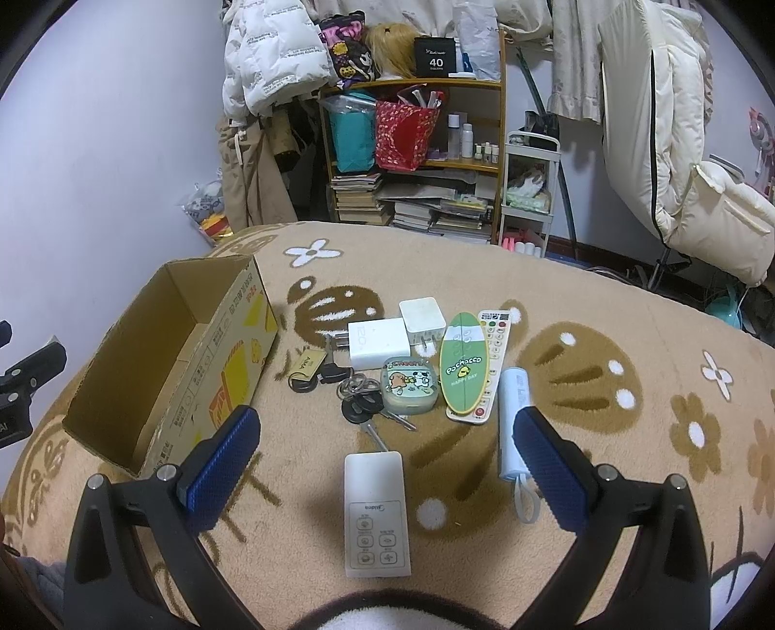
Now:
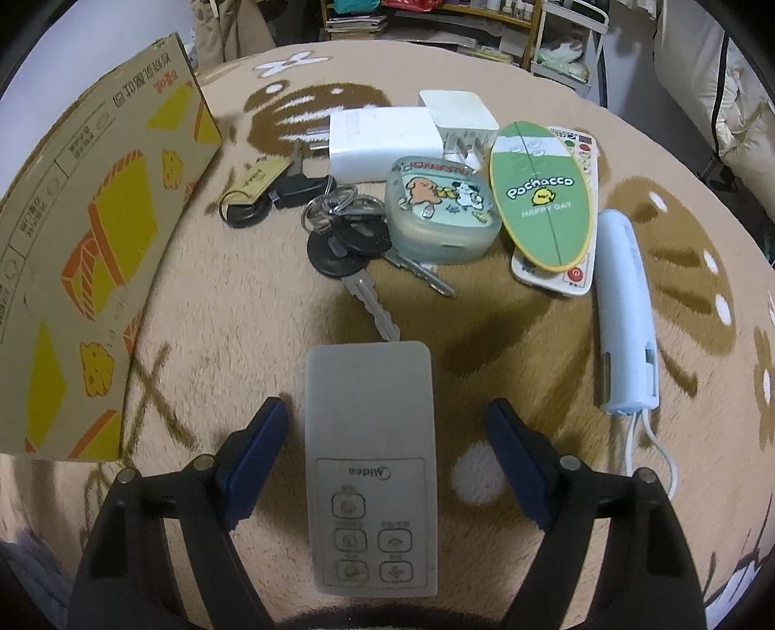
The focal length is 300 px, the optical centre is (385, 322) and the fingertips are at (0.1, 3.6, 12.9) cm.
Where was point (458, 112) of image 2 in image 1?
[422, 318]
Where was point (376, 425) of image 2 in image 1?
[377, 487]
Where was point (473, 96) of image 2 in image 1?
[432, 301]
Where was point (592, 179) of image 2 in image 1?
[501, 348]
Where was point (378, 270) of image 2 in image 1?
[377, 419]
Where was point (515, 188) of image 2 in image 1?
[450, 367]
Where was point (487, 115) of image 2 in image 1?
[439, 316]
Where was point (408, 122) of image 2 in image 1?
[391, 334]
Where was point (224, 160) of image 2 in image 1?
[281, 343]
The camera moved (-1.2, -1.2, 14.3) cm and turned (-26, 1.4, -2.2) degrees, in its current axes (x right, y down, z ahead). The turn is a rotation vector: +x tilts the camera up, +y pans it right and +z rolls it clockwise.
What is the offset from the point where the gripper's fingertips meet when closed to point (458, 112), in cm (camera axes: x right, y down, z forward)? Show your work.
Match in image 1: (422, 318)
Lens distortion: too large to triangulate
Depth by eye: about 15.4 cm
Right of the camera: about 4.7 cm
Down from the camera: about -13.6 cm
From the fingertips = (right, down, depth) - fingertips = (4.7, -13.6, 15.4) - (0.1, 3.6, 12.9) = (4.6, -17.2, 2.5) cm
If I closed now, would that point be between the fingertips? no
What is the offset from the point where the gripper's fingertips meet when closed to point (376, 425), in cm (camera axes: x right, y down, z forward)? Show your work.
Match in image 1: (377, 487)
Lens distortion: too large to triangulate
Depth by eye: about 10.2 cm
Right of the camera: about -0.3 cm
Down from the camera: about 3.7 cm
From the fingertips = (right, down, depth) - fingertips = (-0.3, 3.7, 10.2) - (0.1, 3.6, 12.9) = (-0.4, 0.1, -2.7) cm
If I closed now, would that point be between the fingertips? maybe
